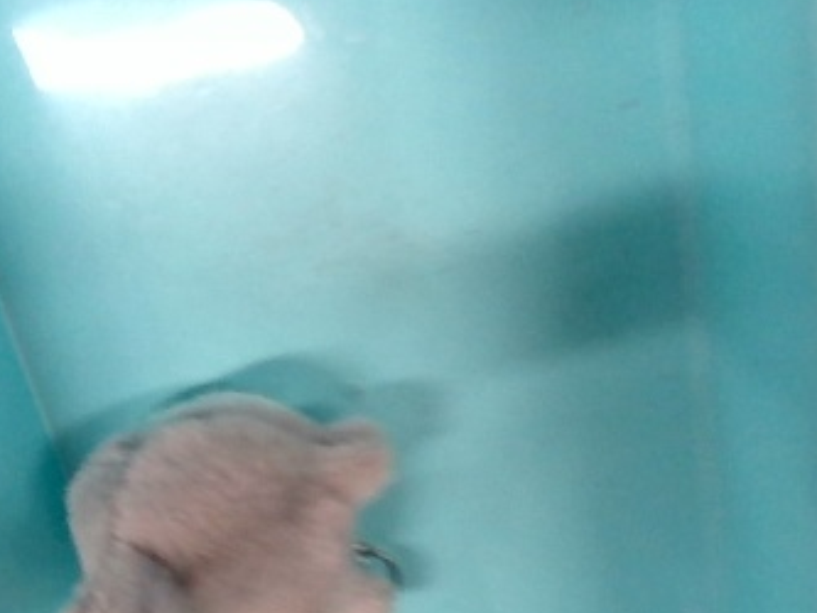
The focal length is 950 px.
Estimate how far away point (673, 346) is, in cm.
29.8
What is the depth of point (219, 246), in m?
0.295
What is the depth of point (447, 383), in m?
0.308
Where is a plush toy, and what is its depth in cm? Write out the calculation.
Pixel: (214, 513)
Edges: (77, 546), (359, 546)
Size in the image = 359 − 77 = 282 px
True size ≈ 8.3 cm
Distance = focal length × true size / size in the image = 950 × 8.3 / 282 = 28.0 cm
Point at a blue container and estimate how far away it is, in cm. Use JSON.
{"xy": [428, 121], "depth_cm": 27.6}
